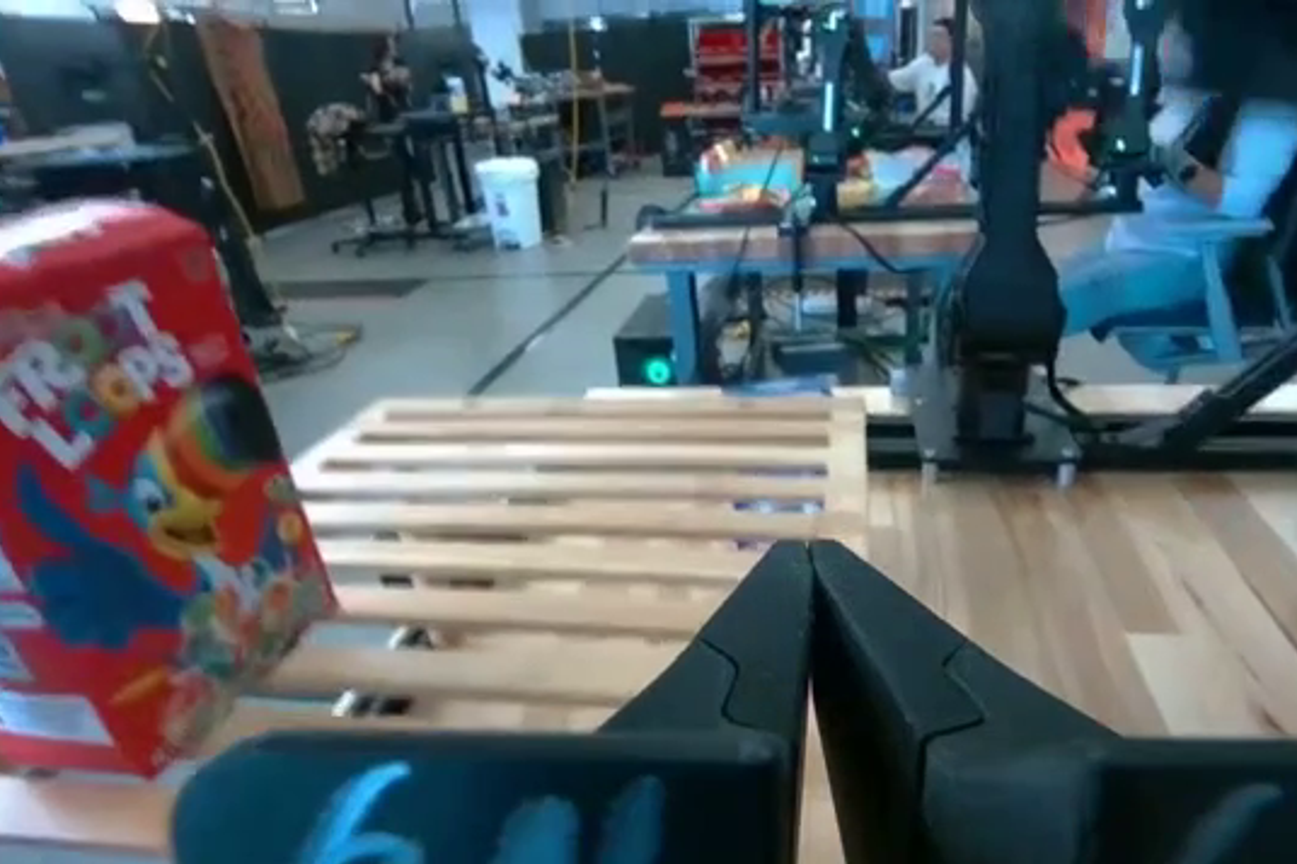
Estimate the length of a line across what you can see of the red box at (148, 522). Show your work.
True span ≈ 13.6 cm
Opposite edges: (148, 209), (148, 773)
Span in the image = 773 − 209 = 564 px
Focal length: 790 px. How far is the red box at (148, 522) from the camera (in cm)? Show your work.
Depth = focal length × true span ÷ span in the image = 790 × 13.6 ÷ 564 = 19.0 cm
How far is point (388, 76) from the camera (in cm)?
546.7
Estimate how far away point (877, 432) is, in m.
0.710
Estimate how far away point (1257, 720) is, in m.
0.399
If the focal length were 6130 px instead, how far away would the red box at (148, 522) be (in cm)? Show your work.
Depth = focal length × true span ÷ span in the image = 6130 × 13.6 ÷ 564 = 147.8 cm
